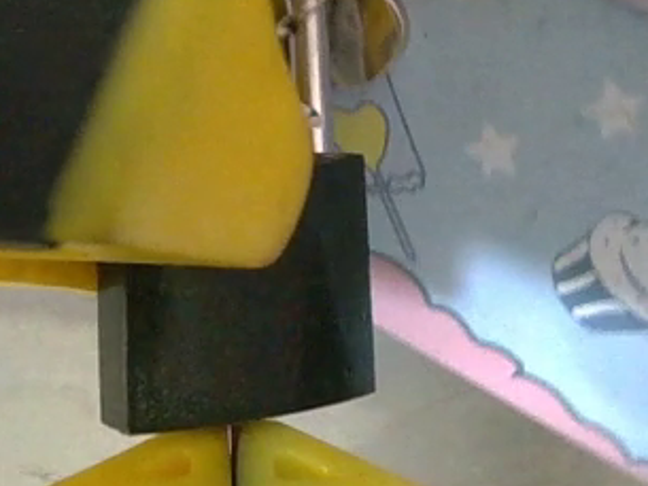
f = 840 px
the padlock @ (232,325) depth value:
87 mm
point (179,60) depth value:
59 mm
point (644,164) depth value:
104 mm
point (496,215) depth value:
114 mm
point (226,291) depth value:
86 mm
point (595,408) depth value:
123 mm
